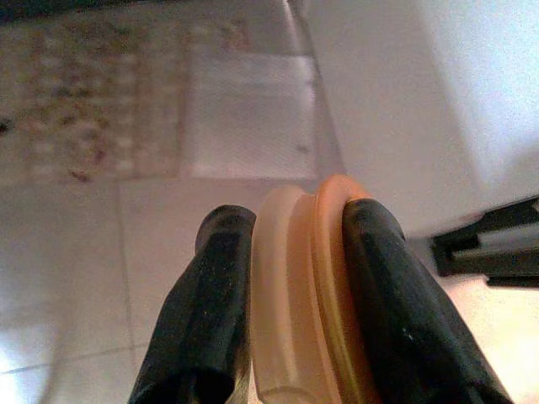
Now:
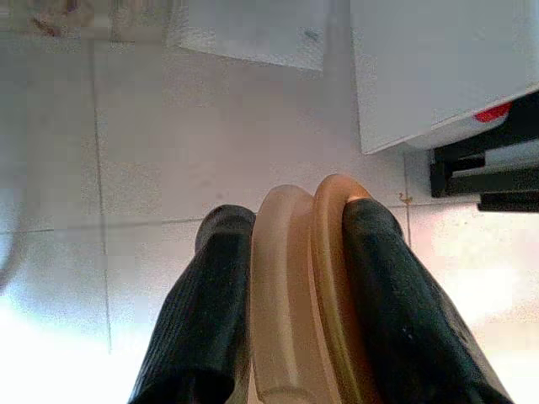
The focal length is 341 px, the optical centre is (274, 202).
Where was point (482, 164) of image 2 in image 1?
[480, 245]
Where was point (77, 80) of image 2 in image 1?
[106, 215]
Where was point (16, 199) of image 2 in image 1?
[55, 330]
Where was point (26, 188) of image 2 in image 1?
[64, 317]
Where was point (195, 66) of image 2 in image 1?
[206, 190]
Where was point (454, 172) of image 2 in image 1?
[454, 253]
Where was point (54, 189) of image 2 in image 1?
[88, 316]
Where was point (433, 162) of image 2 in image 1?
[434, 245]
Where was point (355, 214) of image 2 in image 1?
on the gripper
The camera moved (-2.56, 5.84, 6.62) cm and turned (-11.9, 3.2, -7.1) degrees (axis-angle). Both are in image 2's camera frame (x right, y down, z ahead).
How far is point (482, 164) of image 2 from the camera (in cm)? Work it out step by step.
In image 1: (480, 245)
Lens distortion: small
Corrected for the turn = (480, 245) rotated by (11.9, -3.2, 7.1) degrees = (450, 197)
Parallax in y = 197 − 164 = 33 px
Pixels from centre = 197 − 202 = -5 px
Depth = (focal length × move down − pixels from centre × move ahead) / parallax = (341 × 5.84 − (-5) × 6.62) / 33 = (1991.44 − (-33.1)) / 33 = 2024.54 / 33 = 61.3 cm
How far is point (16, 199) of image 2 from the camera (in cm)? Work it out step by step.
In image 1: (55, 330)
Lens distortion: small
Corrected for the turn = (55, 330) rotated by (11.9, -3.2, 7.1) degrees = (28, 229)
Parallax in y = 229 − 199 = 30 px
Pixels from centre = 229 − 202 = 27 px
Depth = (focal length × move down − pixels from centre × move ahead) / parallax = (341 × 5.84 − 27 × 6.62) / 30 = (1991.44 − 178.74) / 30 = 1812.7 / 30 = 60.4 cm
